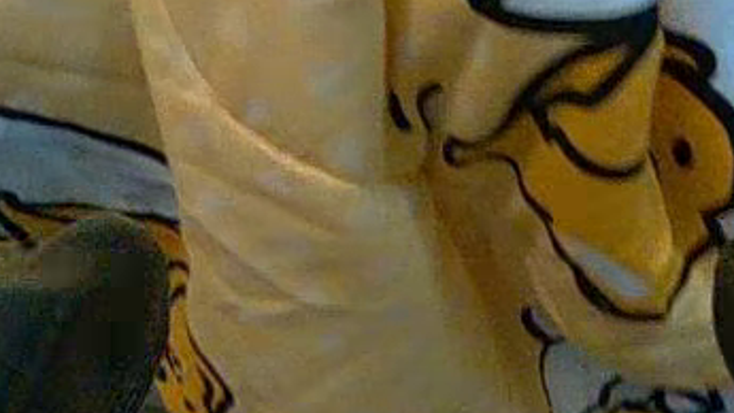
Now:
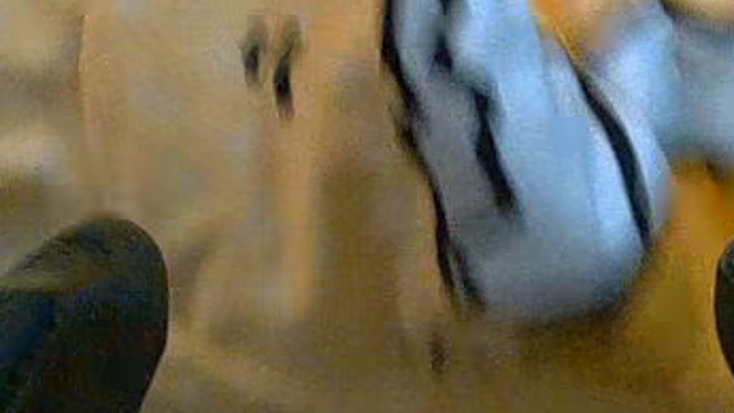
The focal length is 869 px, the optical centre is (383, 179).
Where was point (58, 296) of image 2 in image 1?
on the gripper
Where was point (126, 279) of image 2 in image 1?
on the gripper
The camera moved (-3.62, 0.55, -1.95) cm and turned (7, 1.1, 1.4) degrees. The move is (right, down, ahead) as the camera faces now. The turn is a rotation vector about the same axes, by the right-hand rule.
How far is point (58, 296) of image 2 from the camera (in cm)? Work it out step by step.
In image 1: it moves with the camera, so can't triangulate
Depth ~ 7.5 cm
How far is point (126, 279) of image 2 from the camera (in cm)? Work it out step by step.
In image 1: it moves with the camera, so can't triangulate
Depth ~ 9.0 cm
